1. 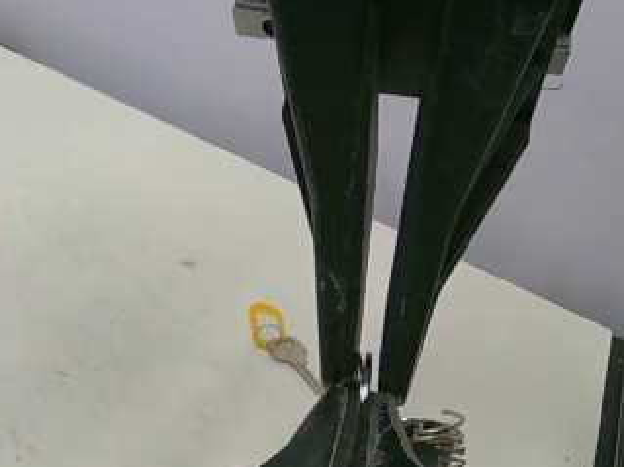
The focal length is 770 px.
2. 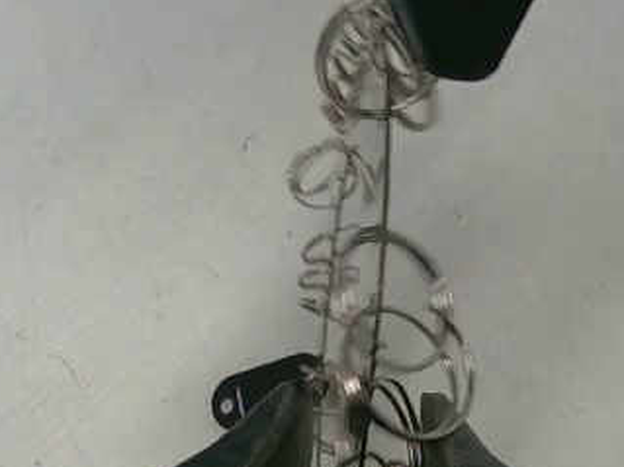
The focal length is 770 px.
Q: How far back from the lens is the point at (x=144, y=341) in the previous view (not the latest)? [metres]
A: 0.483 metres.
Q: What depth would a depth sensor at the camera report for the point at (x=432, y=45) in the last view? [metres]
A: 0.116 metres.
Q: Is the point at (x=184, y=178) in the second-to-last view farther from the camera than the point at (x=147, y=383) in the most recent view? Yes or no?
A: Yes.
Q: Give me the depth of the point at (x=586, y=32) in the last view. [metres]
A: 0.376 metres.
